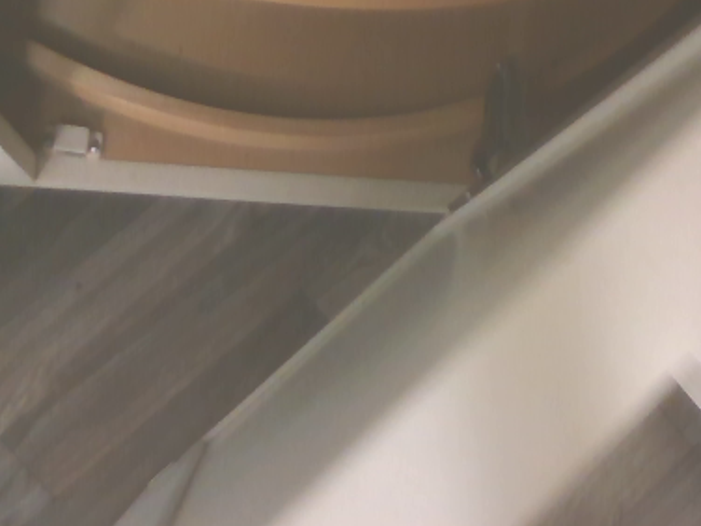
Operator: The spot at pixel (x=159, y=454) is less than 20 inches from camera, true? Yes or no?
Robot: No
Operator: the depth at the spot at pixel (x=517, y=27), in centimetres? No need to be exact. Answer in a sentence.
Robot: Measured from the camera, the spot at pixel (x=517, y=27) is 75 centimetres away.
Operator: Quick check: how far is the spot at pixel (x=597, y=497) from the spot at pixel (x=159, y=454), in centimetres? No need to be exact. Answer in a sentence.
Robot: The distance of the spot at pixel (x=597, y=497) from the spot at pixel (x=159, y=454) is about 36 centimetres.
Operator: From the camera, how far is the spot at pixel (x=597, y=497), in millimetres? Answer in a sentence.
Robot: The distance between the lens and the spot at pixel (x=597, y=497) is 933 millimetres.
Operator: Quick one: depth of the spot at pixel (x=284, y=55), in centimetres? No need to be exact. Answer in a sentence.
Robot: Measured from the camera, the spot at pixel (x=284, y=55) is 80 centimetres away.
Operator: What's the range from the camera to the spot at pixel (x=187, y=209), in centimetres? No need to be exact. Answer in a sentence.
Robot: The range from the camera to the spot at pixel (x=187, y=209) is 91 centimetres.
